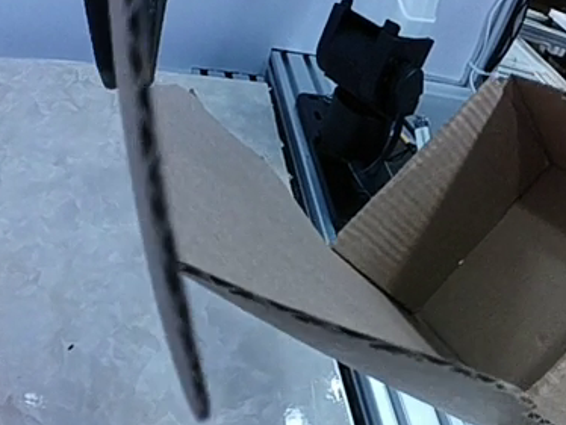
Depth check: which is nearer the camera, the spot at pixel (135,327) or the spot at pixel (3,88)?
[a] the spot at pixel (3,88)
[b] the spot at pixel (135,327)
[b] the spot at pixel (135,327)
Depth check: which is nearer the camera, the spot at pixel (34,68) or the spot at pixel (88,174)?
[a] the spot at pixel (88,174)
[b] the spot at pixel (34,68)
[a] the spot at pixel (88,174)
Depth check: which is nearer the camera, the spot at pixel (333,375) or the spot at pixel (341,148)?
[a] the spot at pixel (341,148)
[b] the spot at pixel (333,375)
[b] the spot at pixel (333,375)
